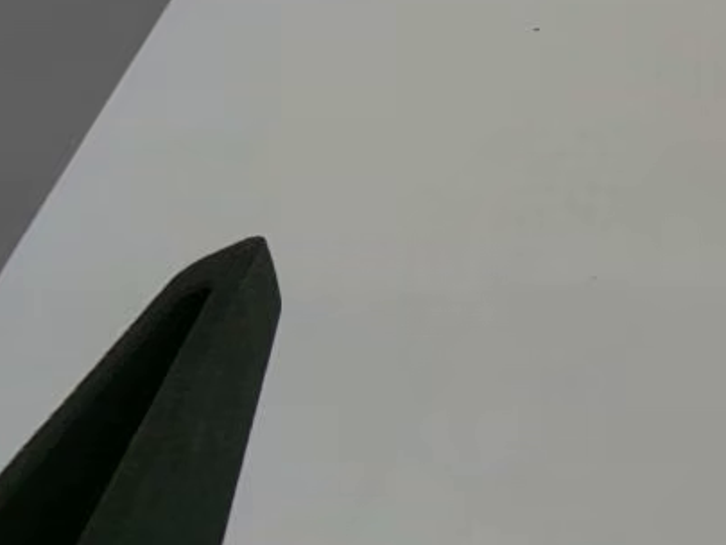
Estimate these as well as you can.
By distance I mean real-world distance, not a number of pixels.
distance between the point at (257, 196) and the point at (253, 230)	0.02 metres
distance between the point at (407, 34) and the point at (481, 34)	0.03 metres
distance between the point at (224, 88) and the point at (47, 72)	0.43 metres
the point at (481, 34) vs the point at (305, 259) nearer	the point at (305, 259)
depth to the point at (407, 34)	0.53 metres
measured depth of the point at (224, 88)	0.51 metres
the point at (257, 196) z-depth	0.45 metres
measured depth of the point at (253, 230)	0.44 metres
